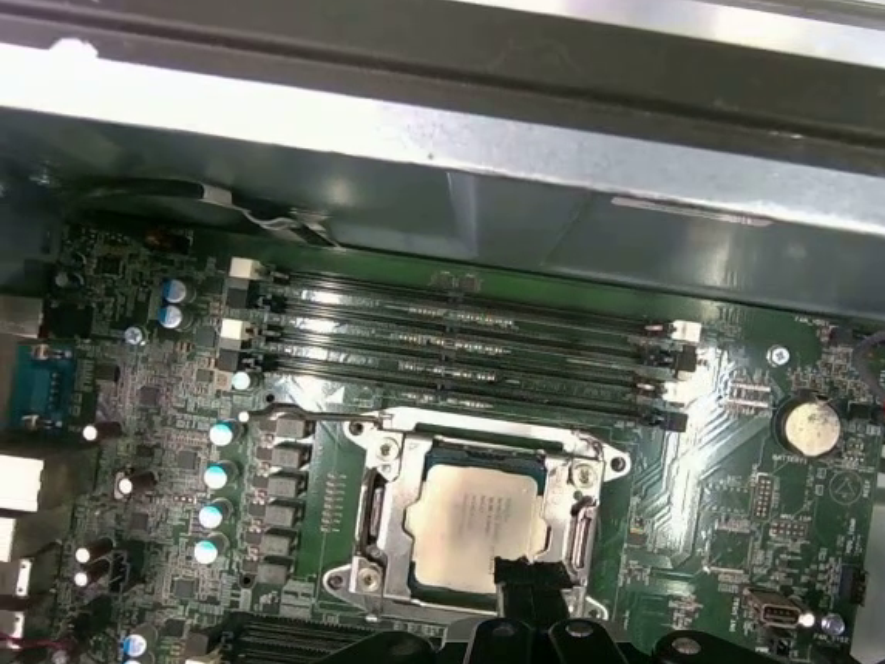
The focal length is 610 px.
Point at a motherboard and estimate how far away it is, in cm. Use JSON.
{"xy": [317, 431], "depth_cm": 22.1}
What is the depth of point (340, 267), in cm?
21.9
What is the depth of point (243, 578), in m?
0.22
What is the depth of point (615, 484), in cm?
22.3
